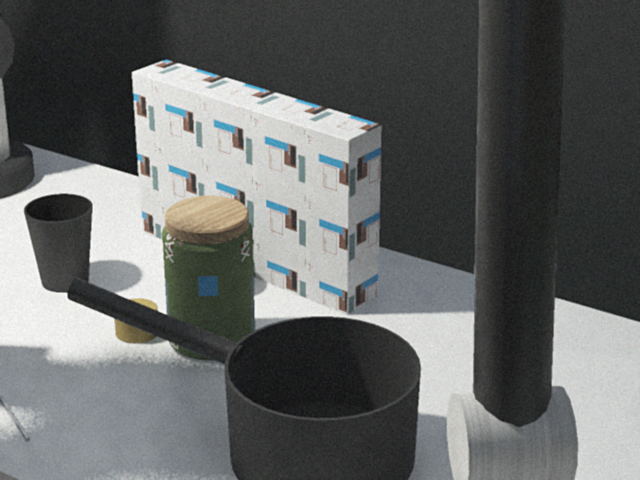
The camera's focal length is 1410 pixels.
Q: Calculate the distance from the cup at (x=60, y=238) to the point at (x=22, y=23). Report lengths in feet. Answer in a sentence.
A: That's roughly 2.4 ft.
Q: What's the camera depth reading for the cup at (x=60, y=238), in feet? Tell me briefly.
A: Depth: 4.9 ft.
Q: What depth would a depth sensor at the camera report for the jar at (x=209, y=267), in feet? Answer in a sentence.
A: I'd say 4.4 ft.
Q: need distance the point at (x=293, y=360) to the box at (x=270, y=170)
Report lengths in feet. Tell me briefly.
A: Roughly 0.8 ft.
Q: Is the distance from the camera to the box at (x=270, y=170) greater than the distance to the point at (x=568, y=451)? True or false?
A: True
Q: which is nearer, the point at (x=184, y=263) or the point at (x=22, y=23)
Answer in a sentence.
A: The point at (x=184, y=263) is nearer the lens.
